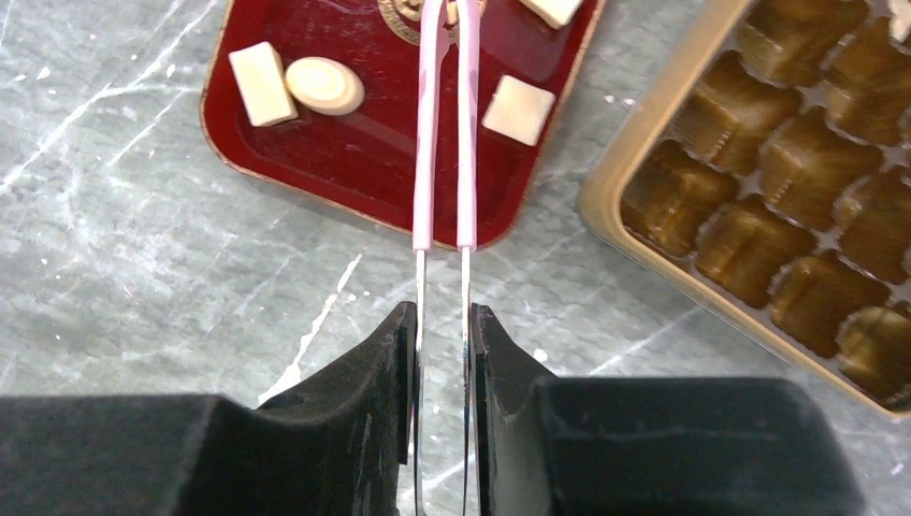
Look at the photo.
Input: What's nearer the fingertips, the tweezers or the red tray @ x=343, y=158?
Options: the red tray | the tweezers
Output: the tweezers
